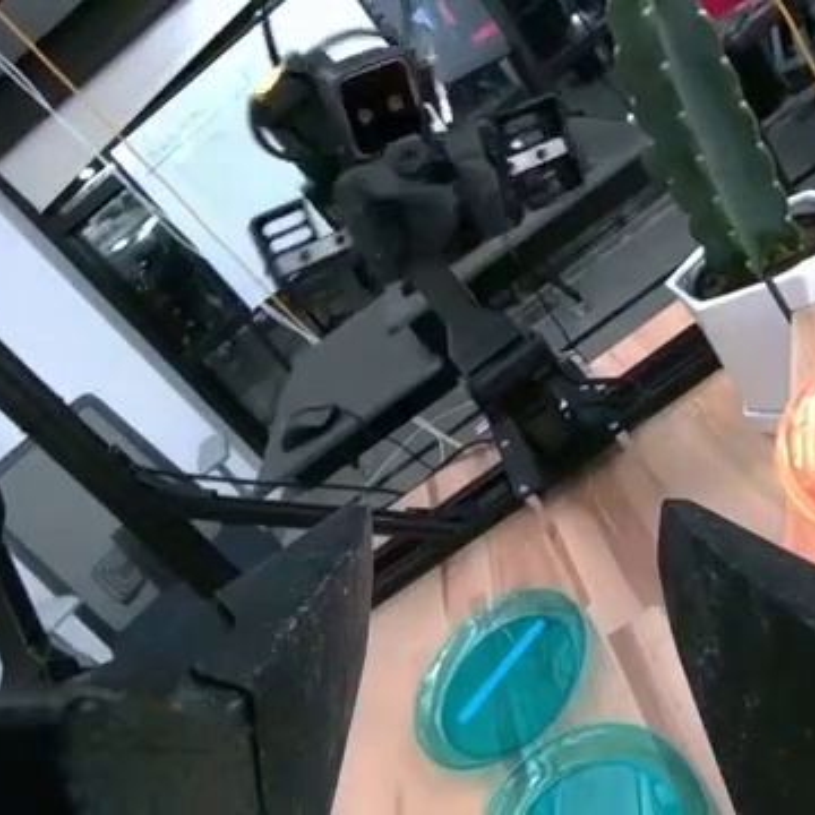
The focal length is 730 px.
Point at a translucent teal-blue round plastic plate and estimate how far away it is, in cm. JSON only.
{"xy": [503, 680], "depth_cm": 56.9}
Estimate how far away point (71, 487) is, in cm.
223.5
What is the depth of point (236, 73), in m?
3.249
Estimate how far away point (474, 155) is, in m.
0.416
